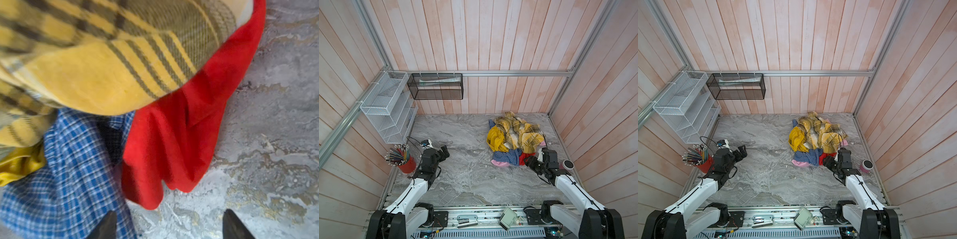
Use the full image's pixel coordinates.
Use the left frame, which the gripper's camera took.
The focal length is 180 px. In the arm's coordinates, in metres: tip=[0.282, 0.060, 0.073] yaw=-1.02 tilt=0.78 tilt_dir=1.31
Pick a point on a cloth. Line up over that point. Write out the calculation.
Cloth: pixel (174, 132)
Where the gripper would land: (210, 188)
Gap right in the picture ≈ -0.012 m
Gap up in the picture ≈ 0.043 m
Picture right, in the arm's axes = (cos(yaw), sin(yaw)) = (cos(-1.02), sin(-1.02)) = (0.523, -0.852)
Picture up, in the arm's axes = (-sin(yaw), cos(yaw)) = (0.852, 0.523)
Move = gap right × picture right + gap up × picture up = -0.012 × (0.523, -0.852) + 0.043 × (0.852, 0.523) = (0.030, 0.033) m
Goal = tip + move = (0.282, 0.060) + (0.030, 0.033) = (0.312, 0.093) m
Distance to move = √(0.030² + 0.033²) = 0.045 m
Lined up already (within 0.02 m)? 0.045 ≥ 0.02, so no
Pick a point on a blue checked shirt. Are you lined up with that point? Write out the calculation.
Blue checked shirt: pixel (69, 188)
Where the gripper would land: (210, 188)
Gap right in the picture ≈ -0.078 m
Gap up in the picture ≈ 0.005 m
Picture right, in the arm's axes = (cos(yaw), sin(yaw)) = (cos(-1.02), sin(-1.02)) = (0.523, -0.852)
Picture up, in the arm's axes = (-sin(yaw), cos(yaw)) = (0.852, 0.523)
Move = gap right × picture right + gap up × picture up = -0.078 × (0.523, -0.852) + 0.005 × (0.852, 0.523) = (-0.037, 0.069) m
Goal = tip + move = (0.282, 0.060) + (-0.037, 0.069) = (0.245, 0.129) m
Distance to move = √((-0.037)² + 0.069²) = 0.078 m
Lined up (within 0.02 m)? 0.078 ≥ 0.02, so no
